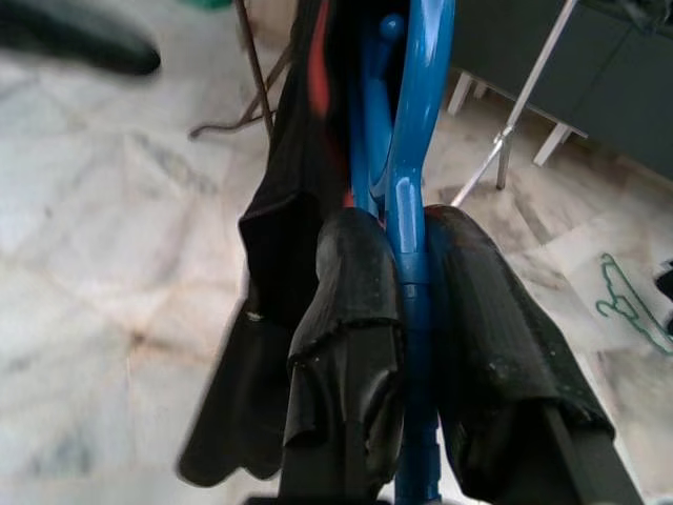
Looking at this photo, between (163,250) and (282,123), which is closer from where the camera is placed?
(282,123)

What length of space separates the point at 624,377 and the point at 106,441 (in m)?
1.142

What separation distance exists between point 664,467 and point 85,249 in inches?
53.90

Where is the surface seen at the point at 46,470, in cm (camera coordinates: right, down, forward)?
(-49.9, 39.2, 73.1)

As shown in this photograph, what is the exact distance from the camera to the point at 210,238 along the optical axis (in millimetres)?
1089

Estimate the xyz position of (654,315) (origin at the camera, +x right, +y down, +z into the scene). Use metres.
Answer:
(0.881, 0.196, 1.165)

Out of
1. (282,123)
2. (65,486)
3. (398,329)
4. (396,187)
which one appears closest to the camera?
(398,329)

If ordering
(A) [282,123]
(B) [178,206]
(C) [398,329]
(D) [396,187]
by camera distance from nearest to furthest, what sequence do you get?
1. (C) [398,329]
2. (D) [396,187]
3. (A) [282,123]
4. (B) [178,206]

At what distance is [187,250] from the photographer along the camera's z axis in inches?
41.45

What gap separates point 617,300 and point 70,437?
1351 mm

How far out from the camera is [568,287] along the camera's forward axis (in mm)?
1180

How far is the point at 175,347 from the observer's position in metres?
0.897

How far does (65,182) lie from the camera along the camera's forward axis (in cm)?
113.5

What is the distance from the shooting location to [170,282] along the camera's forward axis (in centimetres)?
99.1

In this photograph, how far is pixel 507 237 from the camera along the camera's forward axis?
1.278 m

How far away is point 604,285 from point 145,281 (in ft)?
4.042

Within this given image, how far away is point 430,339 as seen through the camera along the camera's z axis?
73mm

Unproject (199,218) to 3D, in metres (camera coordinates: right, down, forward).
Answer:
(-0.362, -0.070, 1.125)

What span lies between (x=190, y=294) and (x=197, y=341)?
0.398 ft

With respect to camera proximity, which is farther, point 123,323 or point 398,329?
point 123,323

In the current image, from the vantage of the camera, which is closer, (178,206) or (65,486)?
(65,486)

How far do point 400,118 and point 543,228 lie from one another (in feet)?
4.595

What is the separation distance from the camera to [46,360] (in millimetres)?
843
